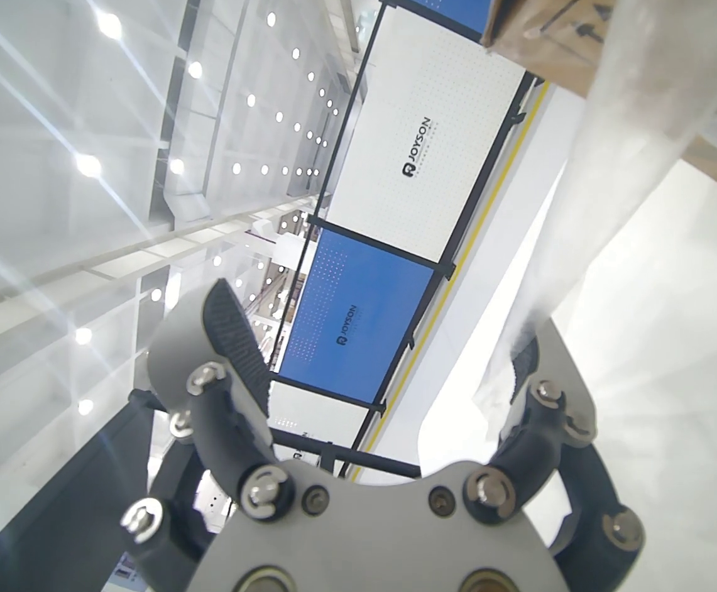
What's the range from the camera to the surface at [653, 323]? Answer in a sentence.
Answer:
Seen from the camera, the surface at [653, 323] lies at a depth of 160mm.
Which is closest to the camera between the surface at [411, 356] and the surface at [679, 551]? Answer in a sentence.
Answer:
Looking at the surface at [411, 356] and the surface at [679, 551], the camera sits closer to the surface at [679, 551].
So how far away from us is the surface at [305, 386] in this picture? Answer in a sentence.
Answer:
The camera's distance to the surface at [305, 386] comes out to 2866mm.
